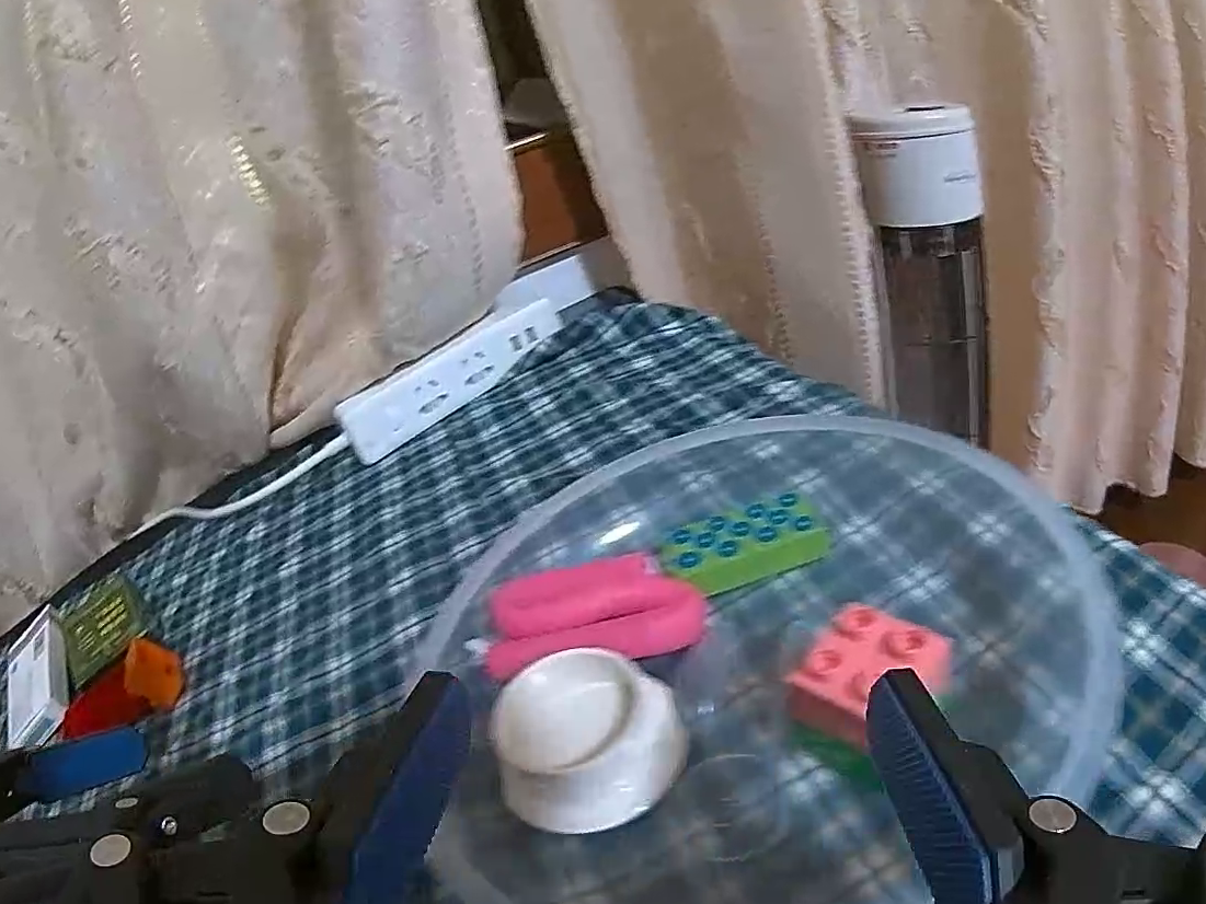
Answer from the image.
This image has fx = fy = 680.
Q: Suppose the white power strip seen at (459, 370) and the green plate brick seen at (751, 543) were aligned directly in front of the lens, one behind the other. Which would hide the other, the white power strip or the green plate brick seen at (751, 543)?
A: the green plate brick
Q: When a scanner sweeps this picture from top to bottom, does it reach the green plate brick seen at (751, 543) earlier than the white power strip?
A: no
Q: Would the green plate brick seen at (751, 543) have to shift left in the image to move horizontally toward the white power strip?
A: yes
Q: Someone faces the lens and wants the white power strip. Starting from the green plate brick seen at (751, 543), which way should they reach, their left or right?
A: right
Q: If the gripper always grabs whichever remaining object is closest to the camera, would it grab the white power strip earlier than the green plate brick seen at (751, 543)?
A: no
Q: Ranked by vertical place in the image, with rank 1 nearest the top edge, which of the white power strip or the green plate brick seen at (751, 543) has the higher-numbered rank?
A: the green plate brick
